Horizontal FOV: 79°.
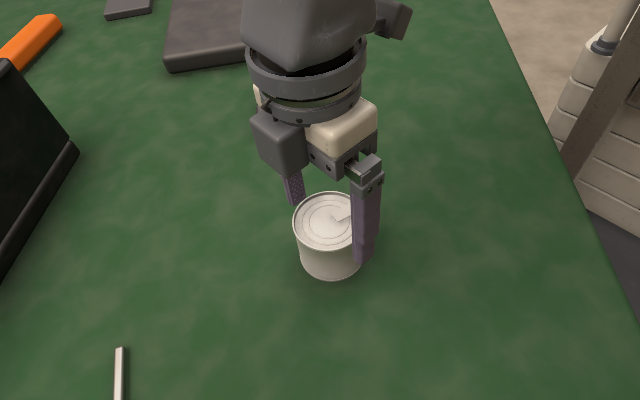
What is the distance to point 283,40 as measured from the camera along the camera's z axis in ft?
0.625

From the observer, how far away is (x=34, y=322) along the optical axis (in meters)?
0.417

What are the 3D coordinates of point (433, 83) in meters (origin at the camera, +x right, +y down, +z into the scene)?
(0.180, -0.185, 0.617)

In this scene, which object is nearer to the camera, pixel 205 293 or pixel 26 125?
pixel 205 293

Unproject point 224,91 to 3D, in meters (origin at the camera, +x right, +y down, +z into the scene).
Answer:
(-0.160, -0.182, 0.651)

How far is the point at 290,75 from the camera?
211 millimetres

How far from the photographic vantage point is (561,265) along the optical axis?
40.7 cm

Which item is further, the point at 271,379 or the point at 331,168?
the point at 271,379

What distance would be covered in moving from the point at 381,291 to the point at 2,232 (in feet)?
1.431

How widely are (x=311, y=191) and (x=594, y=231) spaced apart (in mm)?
325

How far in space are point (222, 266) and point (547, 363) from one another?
336 mm

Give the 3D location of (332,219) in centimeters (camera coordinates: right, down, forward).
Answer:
(1.3, 2.0, 39.3)

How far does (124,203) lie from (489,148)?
490 millimetres

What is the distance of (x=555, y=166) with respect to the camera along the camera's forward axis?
0.491 m

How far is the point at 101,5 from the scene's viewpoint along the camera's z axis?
0.905 m

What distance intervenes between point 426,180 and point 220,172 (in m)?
0.275

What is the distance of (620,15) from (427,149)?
1.834 feet

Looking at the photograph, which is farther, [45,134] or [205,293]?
[45,134]

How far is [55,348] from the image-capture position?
39.7 centimetres

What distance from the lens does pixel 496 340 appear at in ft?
1.199

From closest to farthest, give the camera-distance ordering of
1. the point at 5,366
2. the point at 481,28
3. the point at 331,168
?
the point at 331,168 < the point at 5,366 < the point at 481,28

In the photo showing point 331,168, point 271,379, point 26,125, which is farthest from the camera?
point 26,125

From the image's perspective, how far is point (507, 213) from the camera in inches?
17.83
